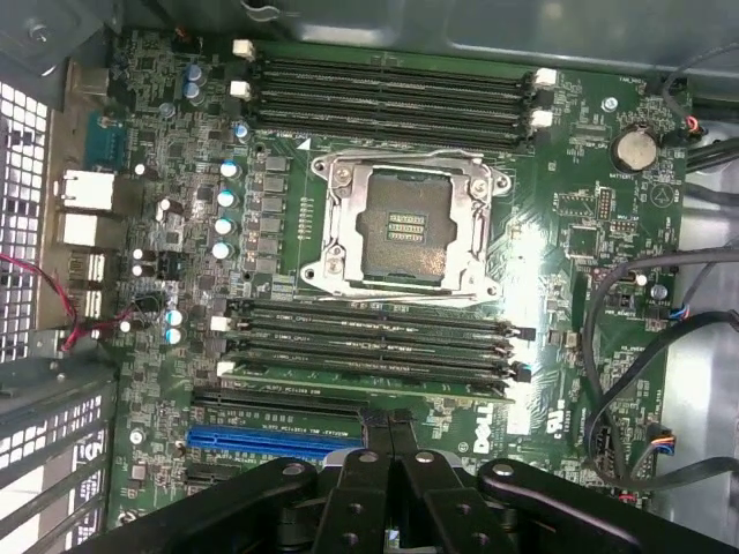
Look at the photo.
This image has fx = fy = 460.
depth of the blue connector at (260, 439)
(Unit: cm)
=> Depth: 23.0cm.
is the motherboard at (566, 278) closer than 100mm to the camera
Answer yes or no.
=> no
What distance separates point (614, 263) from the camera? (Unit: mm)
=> Depth: 237mm.
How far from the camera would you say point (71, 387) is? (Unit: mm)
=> Approximately 206mm.
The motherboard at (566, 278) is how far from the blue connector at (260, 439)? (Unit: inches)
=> roughly 7.0in
